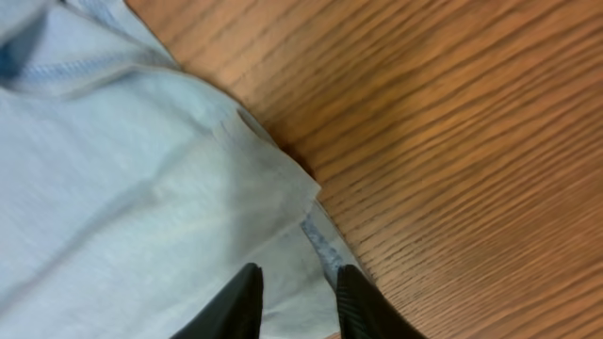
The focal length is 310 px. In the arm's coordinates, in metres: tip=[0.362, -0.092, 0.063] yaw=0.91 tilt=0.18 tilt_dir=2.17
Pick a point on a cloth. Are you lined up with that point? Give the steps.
Cloth: pixel (155, 196)
Spot straight below the gripper: (291, 200)
Gap right in the image ≈ -0.072 m
Gap up in the image ≈ 0.003 m
Image right, in the arm's axes = (cos(yaw), sin(yaw)) = (cos(0.91), sin(0.91)) = (0.614, 0.790)
Image up, in the arm's axes = (-sin(yaw), cos(yaw)) = (-0.790, 0.614)
Move = gap right · image right + gap up · image up = -0.072 · (0.614, 0.790) + 0.003 · (-0.790, 0.614) = (-0.047, -0.055) m
Target = tip + move = (0.362, -0.092) + (-0.047, -0.055) = (0.315, -0.147) m
Distance to move = √((-0.047)² + (-0.055)²) = 0.072 m
Lined up (within 0.02 m)? 0.072 ≥ 0.02, so no
